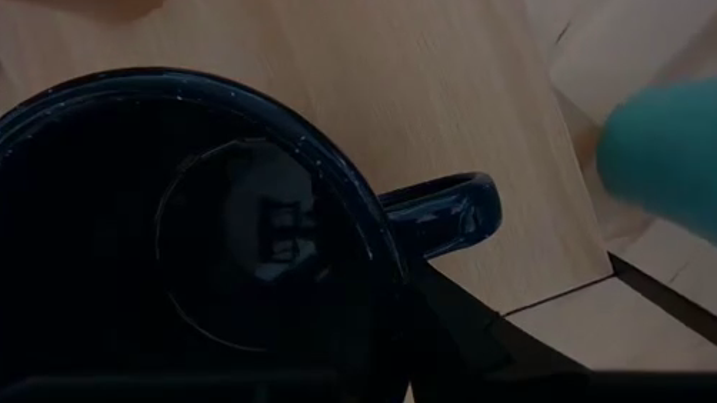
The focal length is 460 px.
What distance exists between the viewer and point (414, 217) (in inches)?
4.25

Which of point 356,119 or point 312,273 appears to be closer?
point 312,273

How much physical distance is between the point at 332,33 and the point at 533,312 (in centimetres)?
17.0

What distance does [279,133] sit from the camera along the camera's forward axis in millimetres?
89

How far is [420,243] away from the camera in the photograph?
108 mm

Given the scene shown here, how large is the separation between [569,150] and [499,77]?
0.133 feet

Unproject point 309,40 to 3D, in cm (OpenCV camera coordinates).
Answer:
(-1.9, -6.2, 17.7)

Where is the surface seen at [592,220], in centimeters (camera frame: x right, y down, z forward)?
(9.5, 0.8, 18.8)

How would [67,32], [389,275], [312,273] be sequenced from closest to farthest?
[389,275] → [312,273] → [67,32]

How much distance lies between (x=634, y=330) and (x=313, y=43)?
217 mm

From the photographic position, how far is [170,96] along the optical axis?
89 mm

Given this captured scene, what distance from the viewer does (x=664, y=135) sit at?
0.181 metres

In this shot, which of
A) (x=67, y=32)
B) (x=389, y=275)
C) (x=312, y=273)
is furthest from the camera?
(x=67, y=32)

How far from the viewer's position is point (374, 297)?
8.7 centimetres

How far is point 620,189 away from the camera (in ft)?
0.708

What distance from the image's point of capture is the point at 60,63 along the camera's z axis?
17.5 centimetres

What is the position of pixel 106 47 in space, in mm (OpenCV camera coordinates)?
(-98, -60, 176)

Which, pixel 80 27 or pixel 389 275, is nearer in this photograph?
pixel 389 275

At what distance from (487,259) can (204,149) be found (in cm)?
11.9

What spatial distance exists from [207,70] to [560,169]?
0.144 metres

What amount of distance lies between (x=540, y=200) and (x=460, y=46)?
2.71 inches

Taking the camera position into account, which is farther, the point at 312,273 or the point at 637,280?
the point at 637,280

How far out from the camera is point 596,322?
24.2 centimetres
